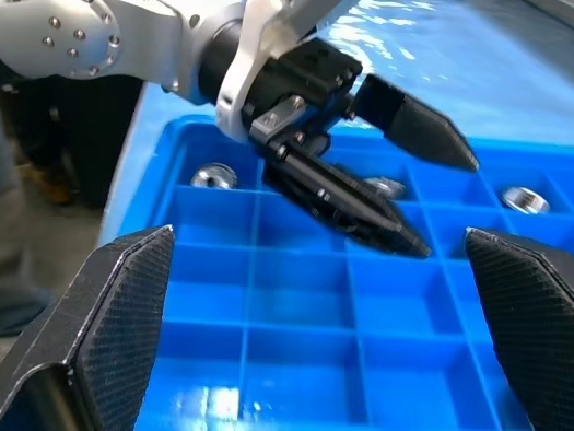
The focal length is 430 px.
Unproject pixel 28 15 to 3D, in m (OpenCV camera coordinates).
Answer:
(-0.124, -0.096, 0.196)

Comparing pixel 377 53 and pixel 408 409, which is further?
pixel 377 53

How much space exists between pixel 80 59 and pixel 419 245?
187 millimetres

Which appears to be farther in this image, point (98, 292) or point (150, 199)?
point (150, 199)

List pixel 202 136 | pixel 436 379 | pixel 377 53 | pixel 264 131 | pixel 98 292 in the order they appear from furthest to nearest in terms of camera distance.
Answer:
1. pixel 377 53
2. pixel 202 136
3. pixel 436 379
4. pixel 264 131
5. pixel 98 292

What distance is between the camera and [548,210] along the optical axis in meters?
0.295

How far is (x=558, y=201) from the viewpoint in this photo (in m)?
0.294

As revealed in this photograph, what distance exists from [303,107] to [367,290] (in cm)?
11.1

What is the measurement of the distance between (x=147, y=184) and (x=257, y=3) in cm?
11.6

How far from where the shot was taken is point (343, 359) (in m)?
0.215

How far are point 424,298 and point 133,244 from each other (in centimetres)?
19.8

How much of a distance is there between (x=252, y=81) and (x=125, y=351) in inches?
5.95

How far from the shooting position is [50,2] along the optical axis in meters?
0.191

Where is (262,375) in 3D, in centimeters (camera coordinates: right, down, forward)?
(-1.2, 7.7, 20.9)

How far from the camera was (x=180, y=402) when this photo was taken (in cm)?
19.9

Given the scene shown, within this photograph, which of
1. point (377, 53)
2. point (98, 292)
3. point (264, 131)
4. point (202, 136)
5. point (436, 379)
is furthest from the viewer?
point (377, 53)

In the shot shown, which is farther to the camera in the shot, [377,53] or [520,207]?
[377,53]

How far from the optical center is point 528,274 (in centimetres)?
8.2

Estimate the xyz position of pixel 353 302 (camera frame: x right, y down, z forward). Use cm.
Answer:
(3.5, 4.6, 22.9)

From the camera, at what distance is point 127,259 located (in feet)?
0.256

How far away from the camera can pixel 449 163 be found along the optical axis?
0.220m

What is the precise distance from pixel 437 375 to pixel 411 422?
2.8 cm

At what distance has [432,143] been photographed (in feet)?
0.727
